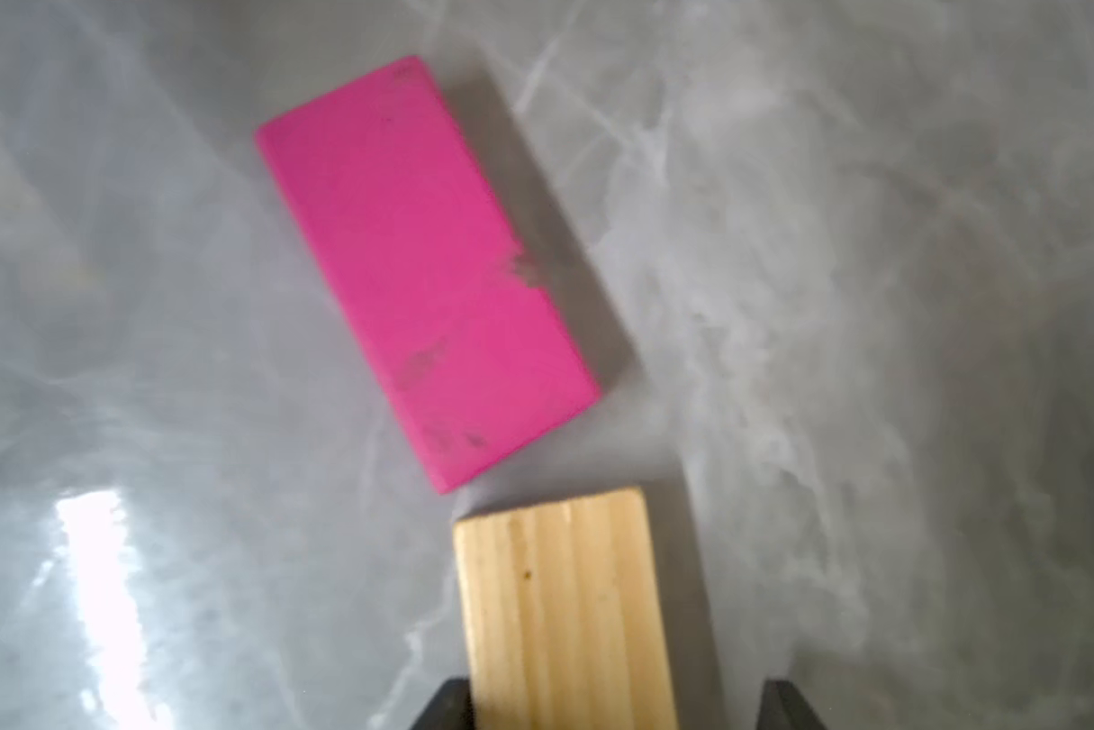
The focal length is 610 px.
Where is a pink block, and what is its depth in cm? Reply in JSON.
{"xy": [454, 319], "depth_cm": 9.2}
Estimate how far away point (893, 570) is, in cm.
11.1
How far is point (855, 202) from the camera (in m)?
0.12
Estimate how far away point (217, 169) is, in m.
0.10
